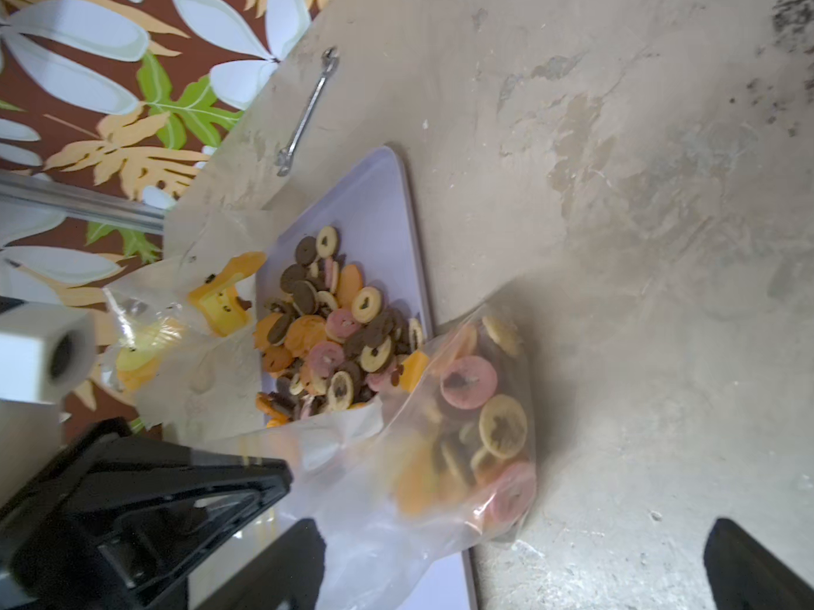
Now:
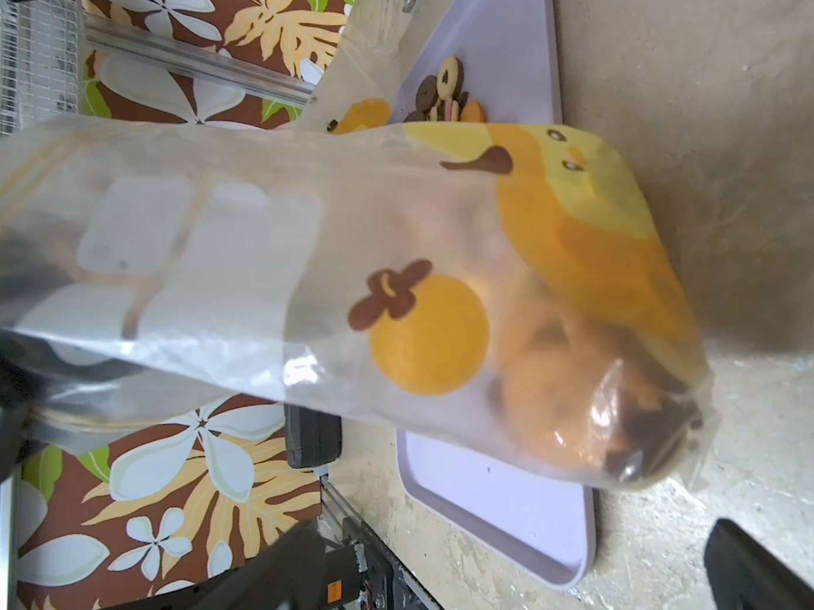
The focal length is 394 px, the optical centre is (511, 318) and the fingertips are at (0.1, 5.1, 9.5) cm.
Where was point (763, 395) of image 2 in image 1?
[564, 470]
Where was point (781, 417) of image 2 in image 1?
[574, 482]
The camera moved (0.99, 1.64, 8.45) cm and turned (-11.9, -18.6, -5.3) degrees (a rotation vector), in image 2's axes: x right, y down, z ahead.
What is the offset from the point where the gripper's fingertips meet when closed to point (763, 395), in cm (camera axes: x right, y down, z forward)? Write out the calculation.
Match in image 1: (564, 470)
Lens distortion: small
Without the rotation = (564, 470) rotated by (11.9, 18.6, 5.3) degrees = (686, 401)
Parallax in x = 686 - 763 = -77 px
Pixels from centre = 686 - 511 = 175 px
Depth = (focal length * move right - pixels from centre * move ahead) / parallax = (394 * 0.99 - 175 * 8.45) / (-77) = (390.06 - 1478.75) / (-77) = -1088.69 / (-77) = 14.1 cm
Right of the camera: about 9.0 cm
Down from the camera: about 2.6 cm
From the fingertips = (right, down, depth) - fingertips = (9.0, 2.6, 14.1) - (0.1, 5.1, 9.5) = (8.9, -2.5, 4.6) cm
Between the fingers? no
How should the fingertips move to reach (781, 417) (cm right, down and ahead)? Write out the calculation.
Match in image 1: (574, 482)
Lens distortion: small
Without the rotation = (574, 482) rotated by (11.9, 18.6, 5.3) degrees = (695, 415)
Parallax in x = 695 - 781 = -86 px
Pixels from centre = 695 - 511 = 184 px
Depth = (focal length * move right - pixels from centre * move ahead) / parallax = (394 * 0.99 - 184 * 8.45) / (-86) = (390.06 - 1554.8) / (-86) = -1164.74 / (-86) = 13.5 cm
Right of the camera: about 9.2 cm
Down from the camera: about 3.2 cm
From the fingertips = (right, down, depth) - fingertips = (9.2, 3.2, 13.5) - (0.1, 5.1, 9.5) = (9.1, -1.9, 4.0) cm
Between the fingers? no
